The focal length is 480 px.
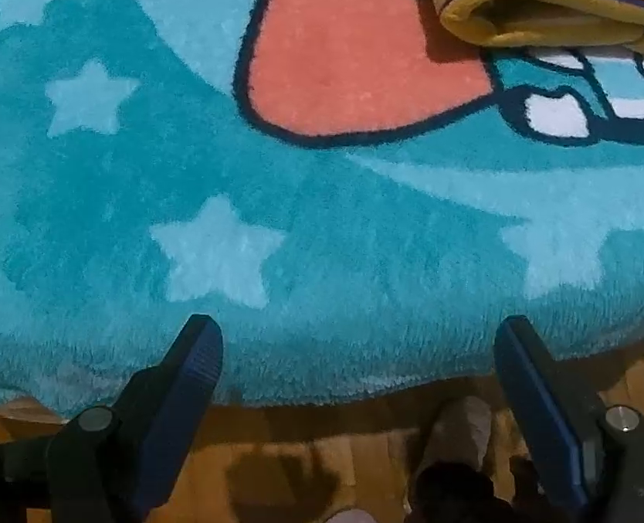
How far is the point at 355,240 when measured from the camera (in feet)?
0.663

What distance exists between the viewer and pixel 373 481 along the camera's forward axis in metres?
0.864

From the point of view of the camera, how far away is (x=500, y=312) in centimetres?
20.2

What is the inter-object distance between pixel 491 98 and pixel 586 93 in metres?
0.065

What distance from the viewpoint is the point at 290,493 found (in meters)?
0.854

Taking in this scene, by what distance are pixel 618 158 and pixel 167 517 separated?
963mm

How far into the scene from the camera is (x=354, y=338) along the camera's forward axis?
198 mm

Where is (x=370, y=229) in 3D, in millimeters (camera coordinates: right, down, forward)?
(21, -14, 204)

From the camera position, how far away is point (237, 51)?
0.232m

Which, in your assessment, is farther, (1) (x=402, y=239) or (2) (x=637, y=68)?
(2) (x=637, y=68)

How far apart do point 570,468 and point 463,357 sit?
15.4 cm

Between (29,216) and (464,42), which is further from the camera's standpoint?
(464,42)

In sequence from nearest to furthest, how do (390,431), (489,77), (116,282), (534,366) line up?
(534,366)
(116,282)
(489,77)
(390,431)

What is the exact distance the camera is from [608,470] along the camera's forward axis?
0.066m

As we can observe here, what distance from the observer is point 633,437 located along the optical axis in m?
0.067

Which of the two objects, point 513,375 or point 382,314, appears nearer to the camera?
point 513,375

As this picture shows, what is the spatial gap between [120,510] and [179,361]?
37mm

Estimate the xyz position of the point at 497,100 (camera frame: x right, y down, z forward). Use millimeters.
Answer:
(93, -84, 228)

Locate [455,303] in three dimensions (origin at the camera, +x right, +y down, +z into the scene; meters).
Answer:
(0.057, 0.019, 0.199)

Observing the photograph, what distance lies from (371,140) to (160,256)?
110mm

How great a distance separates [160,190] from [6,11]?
7.98 inches

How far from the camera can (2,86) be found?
0.735 ft

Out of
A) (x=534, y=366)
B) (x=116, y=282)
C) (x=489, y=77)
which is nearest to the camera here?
(x=534, y=366)
